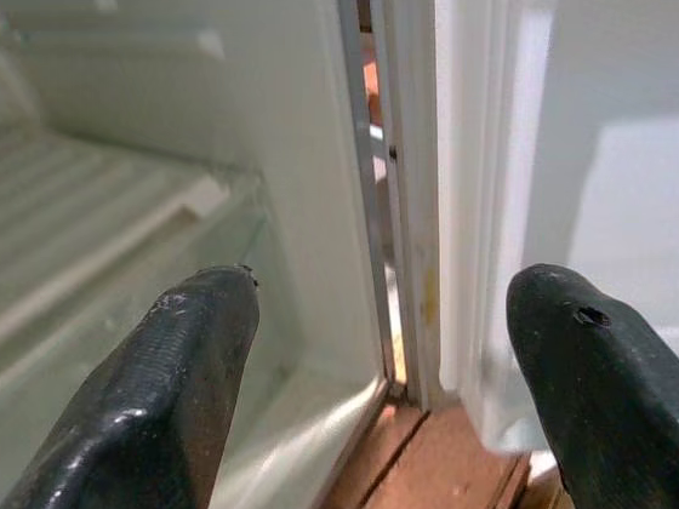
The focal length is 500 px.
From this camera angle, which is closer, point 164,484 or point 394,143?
point 164,484

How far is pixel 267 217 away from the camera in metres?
0.393

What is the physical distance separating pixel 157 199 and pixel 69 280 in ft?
0.247

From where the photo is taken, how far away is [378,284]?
0.395 metres

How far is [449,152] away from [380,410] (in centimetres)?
31.4

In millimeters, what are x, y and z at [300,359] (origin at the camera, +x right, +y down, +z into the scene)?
(-39, 104, 494)

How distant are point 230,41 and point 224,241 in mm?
137

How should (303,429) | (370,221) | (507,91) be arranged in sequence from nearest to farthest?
(507,91), (370,221), (303,429)

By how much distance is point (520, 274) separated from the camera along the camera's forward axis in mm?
102

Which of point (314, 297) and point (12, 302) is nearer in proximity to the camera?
point (12, 302)

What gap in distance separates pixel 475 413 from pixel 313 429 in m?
0.151

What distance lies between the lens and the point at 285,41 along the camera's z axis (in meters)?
0.287

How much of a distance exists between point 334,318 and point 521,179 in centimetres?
25.5

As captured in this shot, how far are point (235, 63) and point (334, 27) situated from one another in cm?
7.6

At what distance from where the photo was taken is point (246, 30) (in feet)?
0.963

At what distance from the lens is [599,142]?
0.942ft

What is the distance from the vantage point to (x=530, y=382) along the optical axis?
0.093 meters

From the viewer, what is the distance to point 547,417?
86mm

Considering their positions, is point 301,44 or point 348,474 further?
point 348,474

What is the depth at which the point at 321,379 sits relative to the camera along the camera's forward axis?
0.482m

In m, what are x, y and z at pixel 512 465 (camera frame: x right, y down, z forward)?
(0.165, 0.202, 0.466)

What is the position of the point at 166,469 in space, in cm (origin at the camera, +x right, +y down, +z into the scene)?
(-2.2, 2.7, 6.2)

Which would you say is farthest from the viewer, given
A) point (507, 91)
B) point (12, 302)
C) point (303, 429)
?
point (303, 429)
